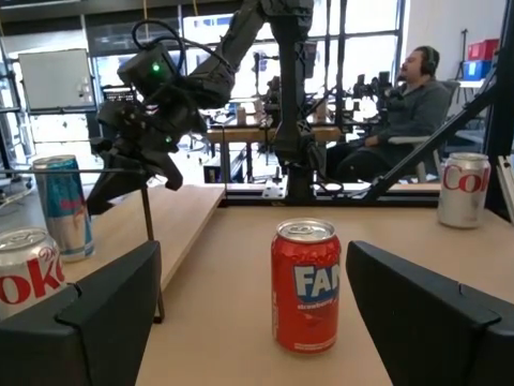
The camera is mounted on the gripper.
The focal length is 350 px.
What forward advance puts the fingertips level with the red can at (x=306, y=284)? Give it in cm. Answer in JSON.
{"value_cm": 17}
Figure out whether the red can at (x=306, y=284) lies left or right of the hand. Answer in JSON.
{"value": "right"}
